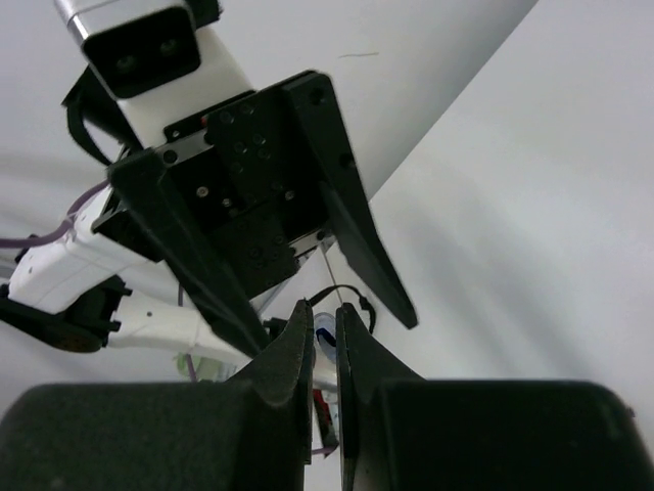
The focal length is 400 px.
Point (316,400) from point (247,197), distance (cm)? Straight line: 56.0cm.
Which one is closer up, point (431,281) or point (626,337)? I'd say point (626,337).
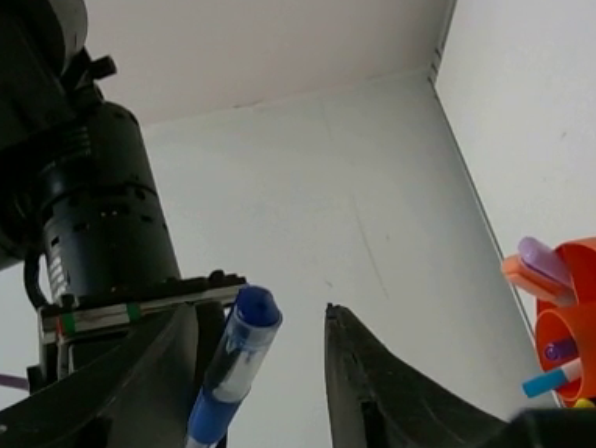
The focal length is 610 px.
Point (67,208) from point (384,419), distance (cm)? Straight line: 21.8cm.
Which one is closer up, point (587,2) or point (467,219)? I'd say point (587,2).
